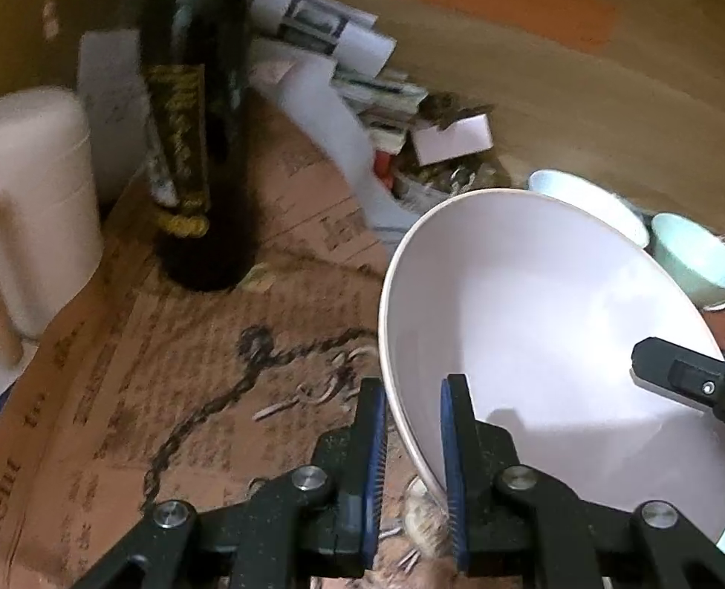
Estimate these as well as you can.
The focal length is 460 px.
Q: Q: distance between the dark wine bottle at x=199, y=90 and the spot at pixel x=549, y=89 (mm)?
A: Roughly 373mm in a straight line.
Q: When you look at this picture and think about how far things are from the camera, which would you say is nearer, the large pale pink bowl at x=537, y=328 or the spot at pixel x=506, y=67?
A: Looks like the large pale pink bowl at x=537, y=328.
Q: What's the camera's distance to the spot at pixel x=433, y=52 (mm)?
A: About 414mm.
Q: The cream lidded mug at x=28, y=209 is how far from the camera (mm)?
A: About 189mm from the camera.
Q: what depth is the spot at pixel x=154, y=288 at
Answer in mm.
A: Roughly 315mm from the viewpoint.
Q: Farther one, the spot at pixel x=549, y=89 or the dark wine bottle at x=199, y=90?
A: The spot at pixel x=549, y=89 is further.
